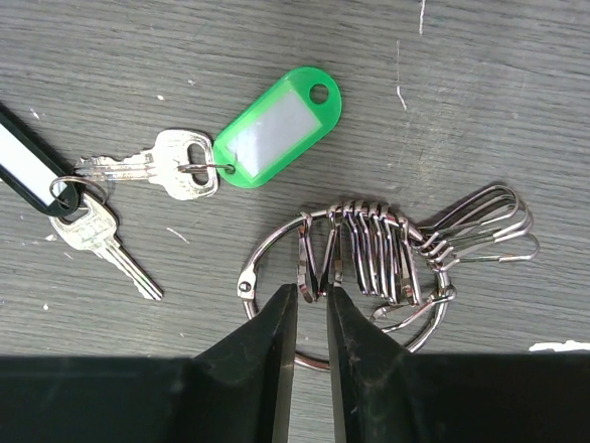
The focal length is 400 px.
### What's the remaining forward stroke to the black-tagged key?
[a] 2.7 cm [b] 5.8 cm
[a] 2.7 cm

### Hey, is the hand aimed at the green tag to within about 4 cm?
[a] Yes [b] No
[b] No

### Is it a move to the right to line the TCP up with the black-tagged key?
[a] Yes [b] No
[b] No

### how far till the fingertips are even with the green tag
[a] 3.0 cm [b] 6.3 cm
[a] 3.0 cm

